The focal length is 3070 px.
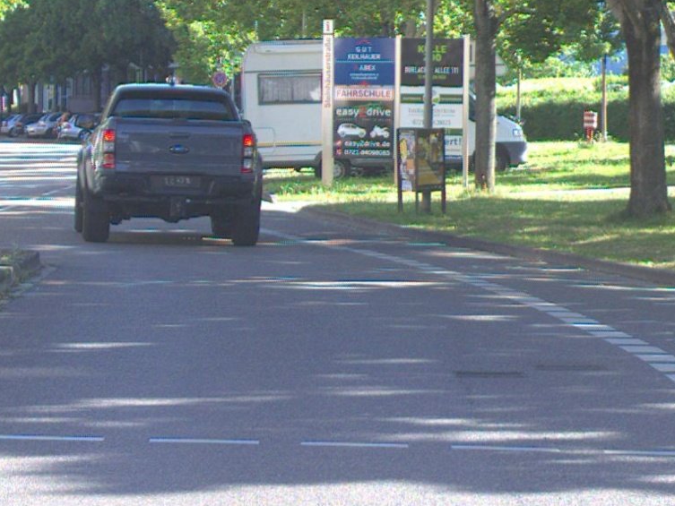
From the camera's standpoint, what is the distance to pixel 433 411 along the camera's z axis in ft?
50.7

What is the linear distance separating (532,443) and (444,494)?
6.38ft

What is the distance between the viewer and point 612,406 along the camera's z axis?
16.1m

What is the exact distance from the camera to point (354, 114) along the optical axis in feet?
190

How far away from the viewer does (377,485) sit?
12.5 m

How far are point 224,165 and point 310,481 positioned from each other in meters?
21.3

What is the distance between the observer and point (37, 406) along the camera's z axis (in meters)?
15.3

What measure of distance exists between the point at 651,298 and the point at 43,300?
5228mm

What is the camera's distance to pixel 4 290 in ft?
75.4

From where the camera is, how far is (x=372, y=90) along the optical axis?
5748cm

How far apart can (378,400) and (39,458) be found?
2934 mm

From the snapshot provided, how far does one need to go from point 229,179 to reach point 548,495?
848 inches

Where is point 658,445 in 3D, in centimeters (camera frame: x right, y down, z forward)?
(147, 88, 1411)

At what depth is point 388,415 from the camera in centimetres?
1546

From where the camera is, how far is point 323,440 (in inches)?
550

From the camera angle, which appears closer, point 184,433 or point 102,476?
point 102,476

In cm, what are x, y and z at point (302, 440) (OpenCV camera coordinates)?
(-16, 85, 1402)

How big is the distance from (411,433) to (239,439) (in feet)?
3.46

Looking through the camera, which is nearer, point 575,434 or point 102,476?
point 102,476

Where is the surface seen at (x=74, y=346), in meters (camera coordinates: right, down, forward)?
(-1.62, 0.57, 18.97)
